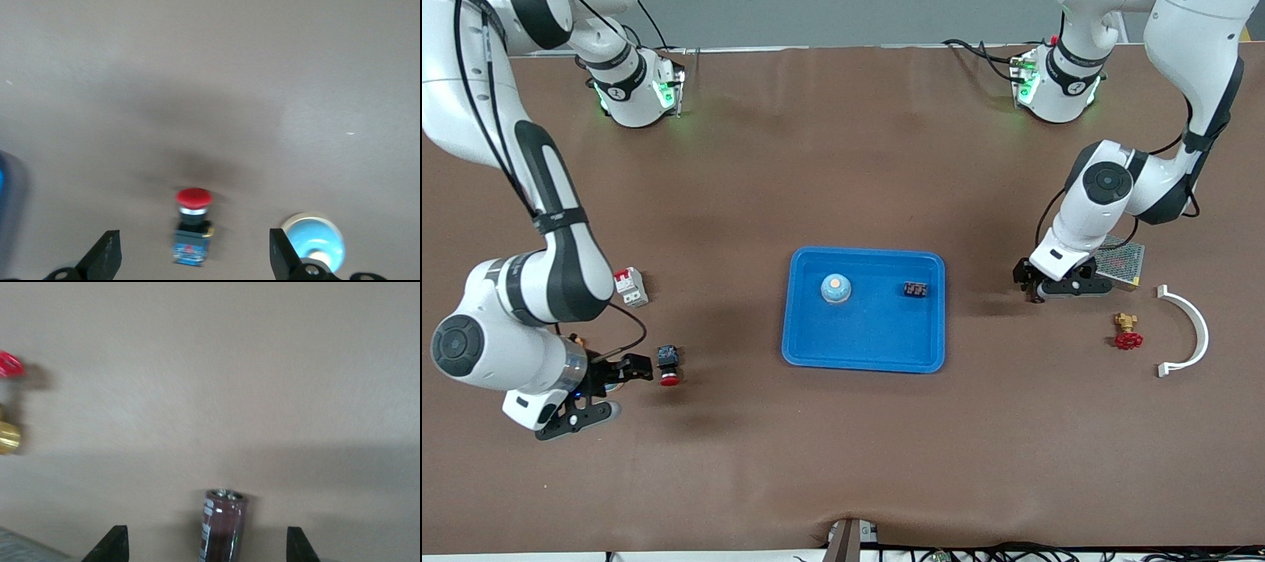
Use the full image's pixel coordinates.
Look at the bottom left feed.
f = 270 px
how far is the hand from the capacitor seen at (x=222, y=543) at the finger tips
12 mm.
